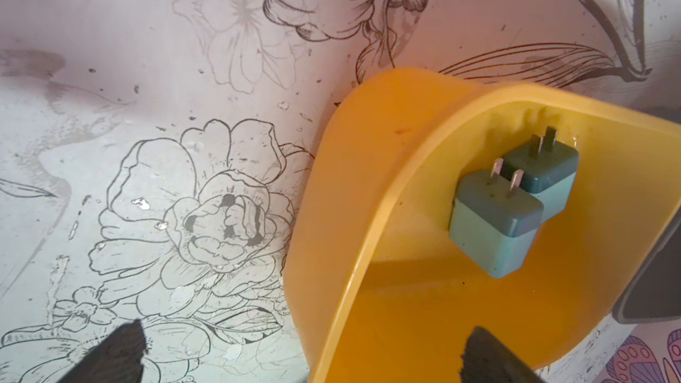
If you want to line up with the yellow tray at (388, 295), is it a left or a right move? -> The yellow tray? right.
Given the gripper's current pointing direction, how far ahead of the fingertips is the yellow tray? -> The yellow tray is 4.1 inches ahead.
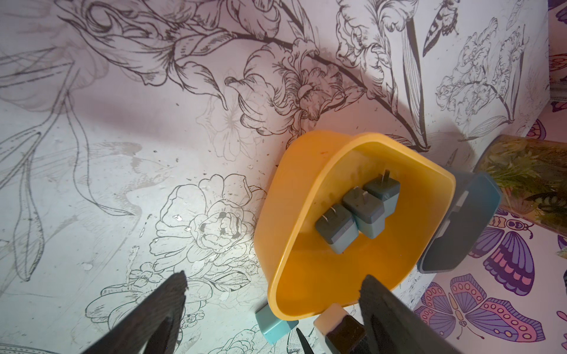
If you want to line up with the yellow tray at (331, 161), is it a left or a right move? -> The yellow tray? right.
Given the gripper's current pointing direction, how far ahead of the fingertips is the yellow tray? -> The yellow tray is 2.0 inches ahead.
